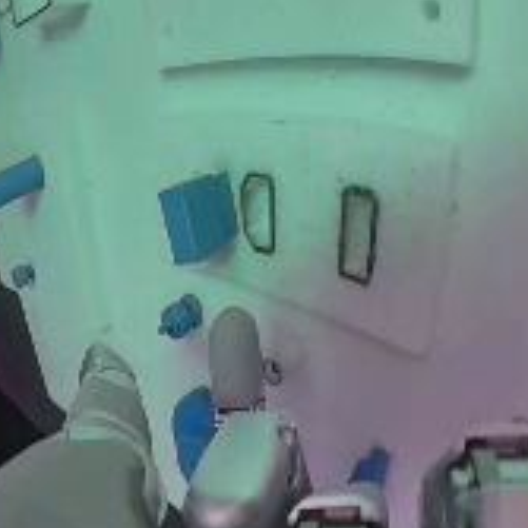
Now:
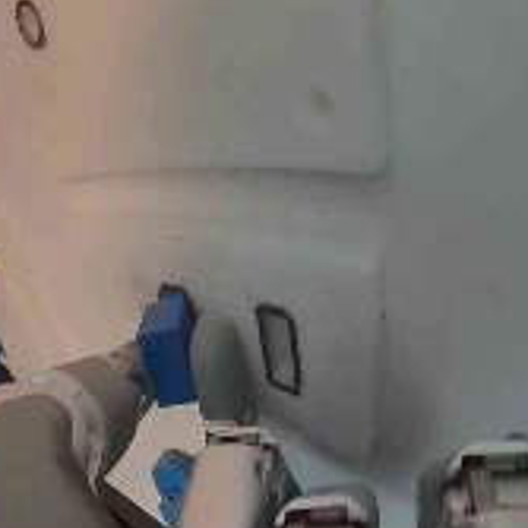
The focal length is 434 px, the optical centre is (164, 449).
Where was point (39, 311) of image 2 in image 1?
[85, 231]
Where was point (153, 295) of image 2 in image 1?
[236, 184]
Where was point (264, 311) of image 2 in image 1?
[349, 193]
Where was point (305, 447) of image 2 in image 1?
[364, 343]
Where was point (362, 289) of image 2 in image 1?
[442, 173]
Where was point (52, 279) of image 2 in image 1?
[113, 189]
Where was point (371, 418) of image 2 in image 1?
[434, 312]
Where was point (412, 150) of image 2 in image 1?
[493, 60]
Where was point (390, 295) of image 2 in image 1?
[465, 184]
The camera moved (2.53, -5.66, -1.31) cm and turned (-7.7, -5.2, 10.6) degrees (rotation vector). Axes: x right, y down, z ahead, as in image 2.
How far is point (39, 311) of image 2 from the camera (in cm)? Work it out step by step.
Match in image 1: (85, 231)
Lens distortion: too large to triangulate
Estimated depth ≈ 22.6 cm
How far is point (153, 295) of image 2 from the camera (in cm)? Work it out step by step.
Match in image 1: (236, 184)
Lens distortion: too large to triangulate
Estimated depth ≈ 14.5 cm
